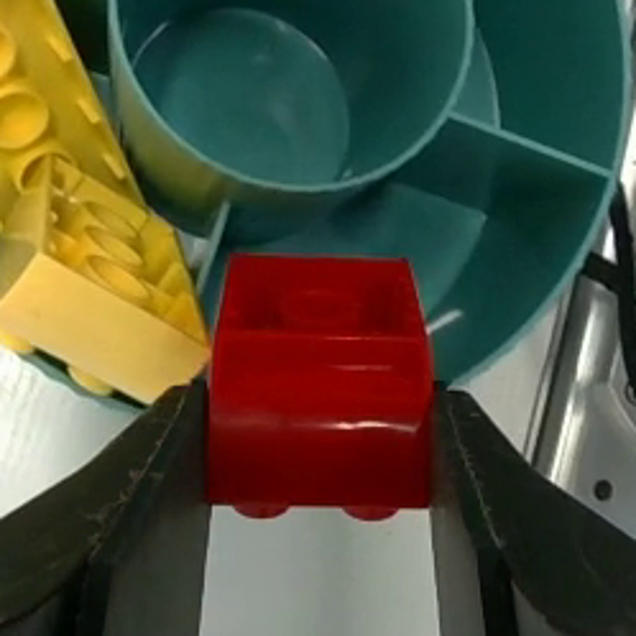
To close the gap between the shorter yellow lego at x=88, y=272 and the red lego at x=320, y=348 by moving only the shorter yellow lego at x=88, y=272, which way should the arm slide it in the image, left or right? right
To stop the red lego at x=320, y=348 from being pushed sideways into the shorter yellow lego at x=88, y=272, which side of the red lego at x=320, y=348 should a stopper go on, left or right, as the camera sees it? left
